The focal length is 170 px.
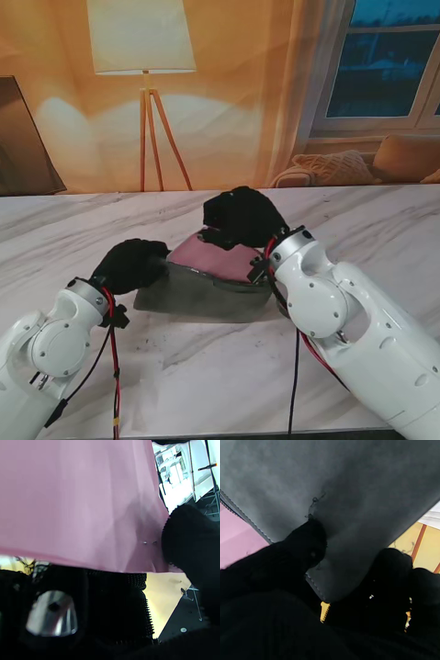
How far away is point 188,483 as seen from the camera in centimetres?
364.6

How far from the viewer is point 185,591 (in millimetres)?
1188

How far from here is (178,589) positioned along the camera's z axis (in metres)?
1.12

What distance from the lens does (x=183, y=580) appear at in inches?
46.63

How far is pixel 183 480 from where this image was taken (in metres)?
3.58

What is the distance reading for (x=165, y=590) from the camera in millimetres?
1005

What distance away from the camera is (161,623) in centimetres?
93.4

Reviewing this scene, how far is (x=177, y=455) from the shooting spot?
3.48 m
